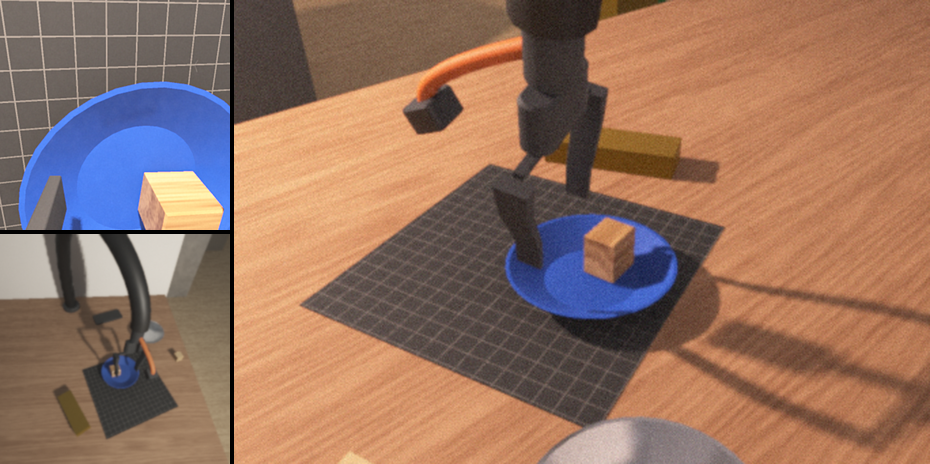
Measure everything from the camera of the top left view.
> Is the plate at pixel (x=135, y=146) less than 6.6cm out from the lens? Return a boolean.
false
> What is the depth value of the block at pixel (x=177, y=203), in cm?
14.5
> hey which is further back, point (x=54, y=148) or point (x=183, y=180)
point (x=183, y=180)
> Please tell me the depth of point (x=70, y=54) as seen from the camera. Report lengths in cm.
14.1
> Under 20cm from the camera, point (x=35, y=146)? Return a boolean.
true
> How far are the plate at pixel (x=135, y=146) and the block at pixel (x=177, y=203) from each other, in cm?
4.2
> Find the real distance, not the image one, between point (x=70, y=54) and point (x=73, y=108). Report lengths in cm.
3.1
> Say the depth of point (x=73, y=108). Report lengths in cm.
15.2
